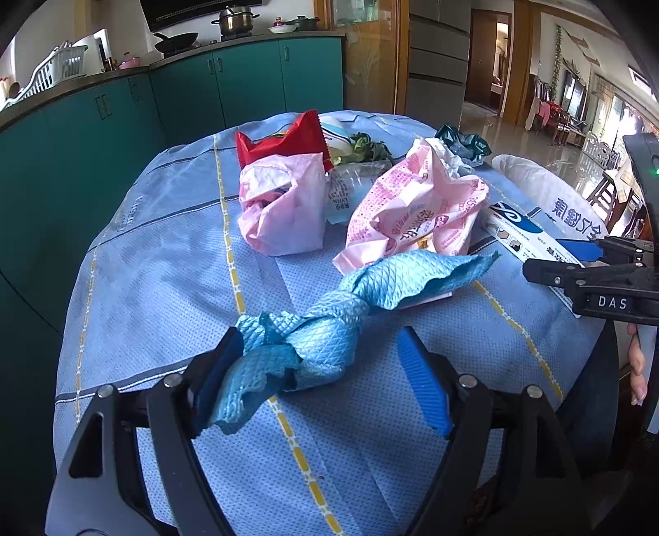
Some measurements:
**What would the coordinates of the pink packet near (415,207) be in the camera's reference frame (x right, y down, z forward), in centimeters?**
(5.9, -3.6, 14.7)

**Taking the camera as the origin, where is the teal rag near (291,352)? Express it as x, y, z in centimeters along x right, y down, z forward.**
(-1.2, 3.8, 10.5)

